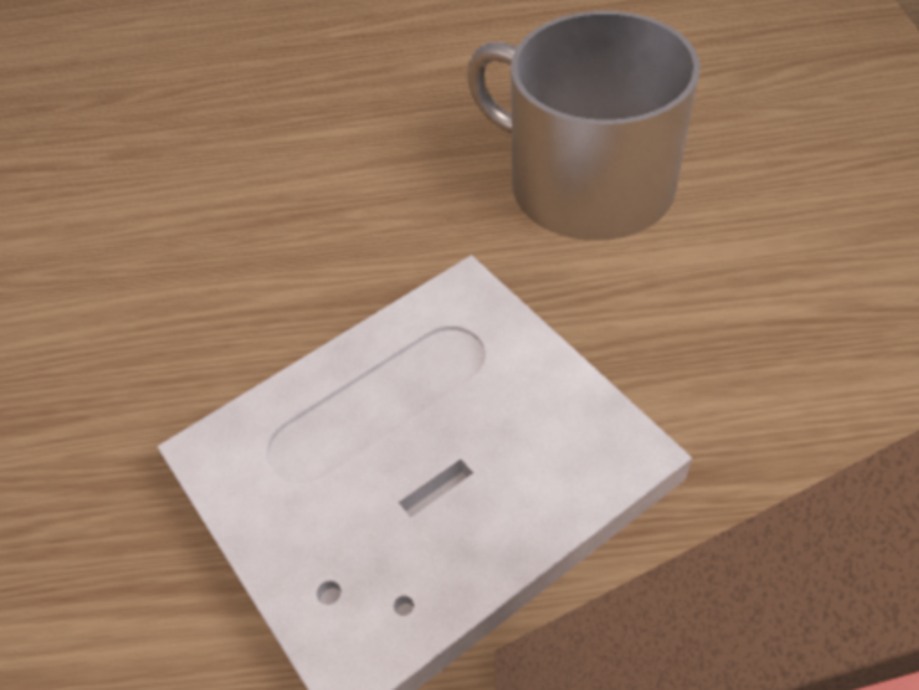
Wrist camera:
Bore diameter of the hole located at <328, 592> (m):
0.010 m
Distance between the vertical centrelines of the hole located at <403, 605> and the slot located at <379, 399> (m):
0.095 m
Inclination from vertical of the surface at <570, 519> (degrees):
90°
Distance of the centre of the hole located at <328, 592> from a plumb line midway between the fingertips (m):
0.124 m
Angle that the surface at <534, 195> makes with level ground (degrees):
90°
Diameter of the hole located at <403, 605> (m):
0.008 m
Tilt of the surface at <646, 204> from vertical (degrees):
0°
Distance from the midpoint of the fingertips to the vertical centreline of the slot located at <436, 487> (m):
0.153 m
